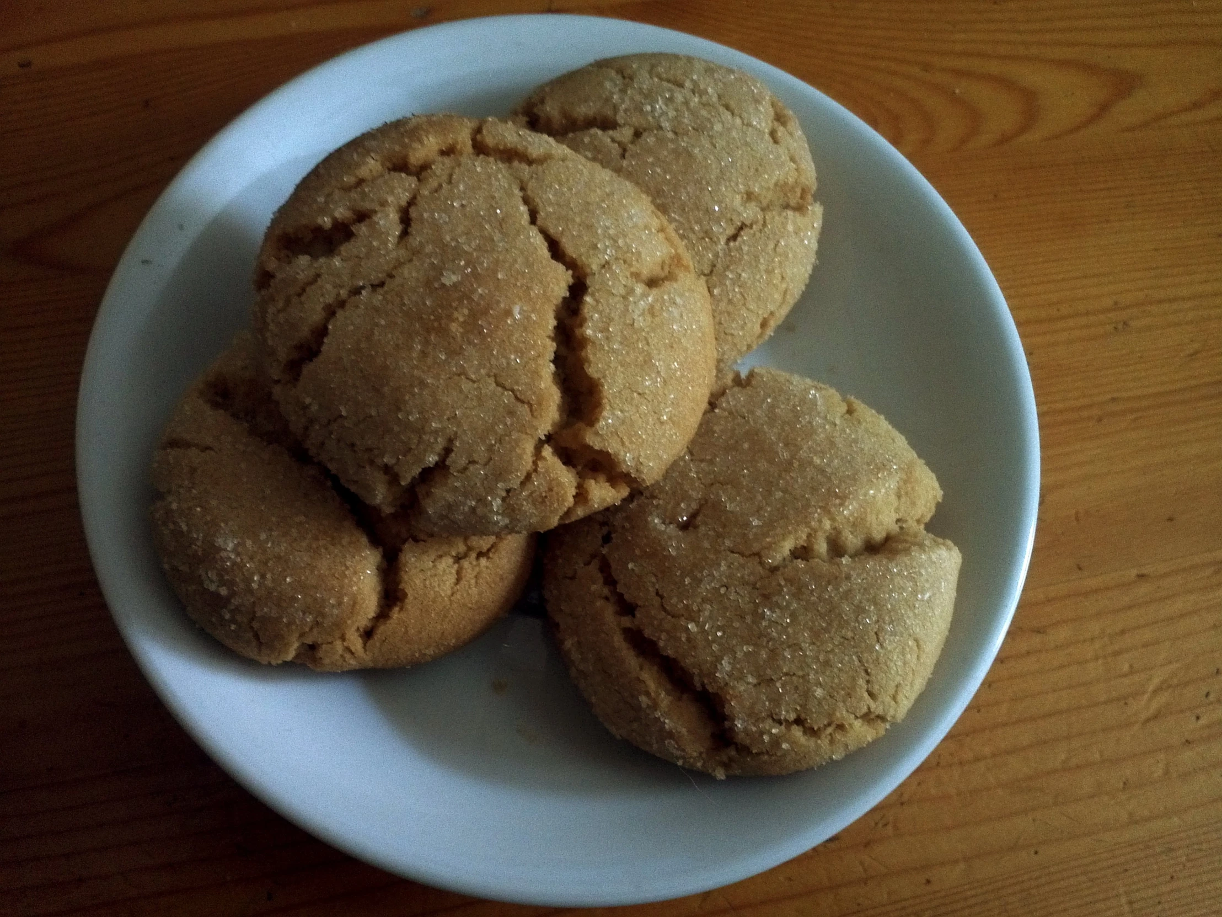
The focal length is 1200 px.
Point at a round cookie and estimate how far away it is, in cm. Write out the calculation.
Pixel: (482, 328)
Endpoints: (265, 236), (698, 420)
Size in pixels = √((698 - 265)² + (420 - 236)²) = 470 px
Real size ≈ 8.1 cm
Depth = focal length · real size / size in pixels = 1200 · 8.1 / 470 = 20.7 cm
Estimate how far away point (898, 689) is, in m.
0.220
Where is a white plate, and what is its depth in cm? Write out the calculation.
Pixel: (532, 728)
Endpoints: (99, 559), (1038, 449)
Size in pixels = √((1038 - 99)² + (559 - 449)²) = 945 px
Real size ≈ 18.3 cm
Depth = focal length · real size / size in pixels = 1200 · 18.3 / 945 = 23.2 cm
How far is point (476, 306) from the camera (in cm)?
20.0
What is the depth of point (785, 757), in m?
0.217
